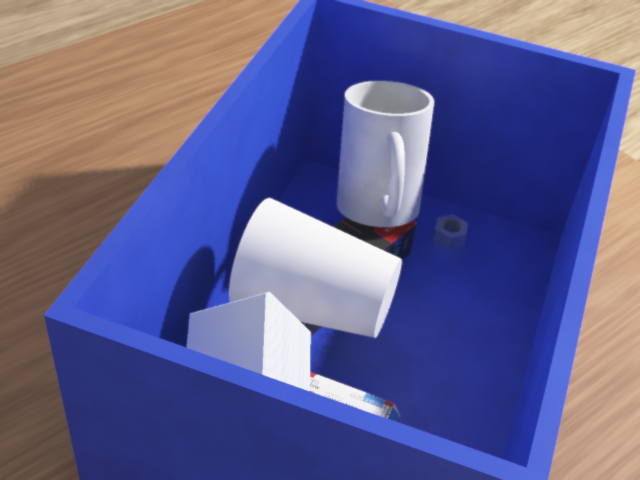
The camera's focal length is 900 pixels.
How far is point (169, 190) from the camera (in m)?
0.539
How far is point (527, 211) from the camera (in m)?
0.774
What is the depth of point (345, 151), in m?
0.687
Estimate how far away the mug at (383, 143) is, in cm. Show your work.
Real span ≈ 11.4 cm
Edges: (373, 225), (391, 82)
Span in the image = √((391 − 373)² + (225 − 82)²) = 144 px
Distance from the camera = focal length × real span / span in the image = 900 × 11.4 / 144 = 71.2 cm
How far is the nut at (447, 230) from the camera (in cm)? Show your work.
Real span ≈ 2.7 cm
Edges: (435, 229), (466, 234)
Span in the image = √((466 − 435)² + (234 − 229)²) = 31 px
Distance from the camera = focal length × real span / span in the image = 900 × 2.7 / 31 = 78.4 cm
